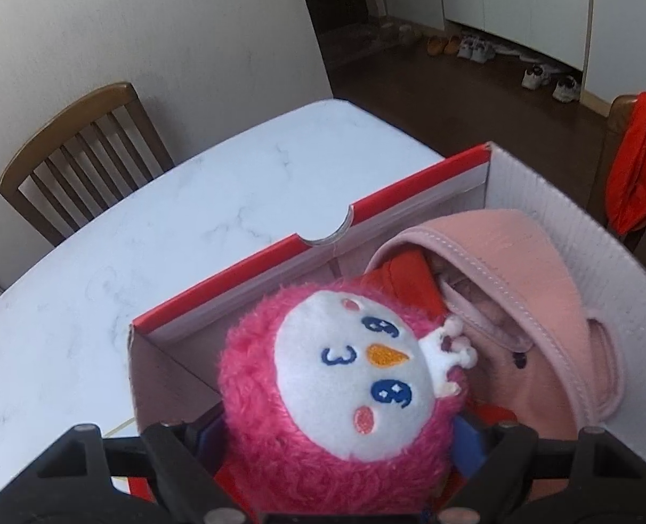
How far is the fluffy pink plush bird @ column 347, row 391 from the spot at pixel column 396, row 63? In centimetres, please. 227.5
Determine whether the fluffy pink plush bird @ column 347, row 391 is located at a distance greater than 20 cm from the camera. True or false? false
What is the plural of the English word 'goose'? The plural of 'goose' is 'geese'.
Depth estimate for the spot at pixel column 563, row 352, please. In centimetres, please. 13.3
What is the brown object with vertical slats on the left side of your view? It is a wooden chair.
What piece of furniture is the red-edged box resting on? A white marbled table
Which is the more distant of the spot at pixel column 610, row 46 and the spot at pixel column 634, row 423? spot at pixel column 610, row 46
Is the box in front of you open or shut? Open
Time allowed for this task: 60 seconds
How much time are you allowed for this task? I am allowed 60 seconds for this task.
